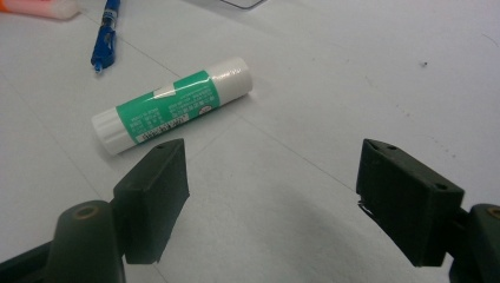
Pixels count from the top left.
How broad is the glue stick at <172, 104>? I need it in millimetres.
23 millimetres or so.
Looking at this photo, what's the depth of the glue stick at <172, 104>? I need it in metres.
Depth: 0.149 metres.
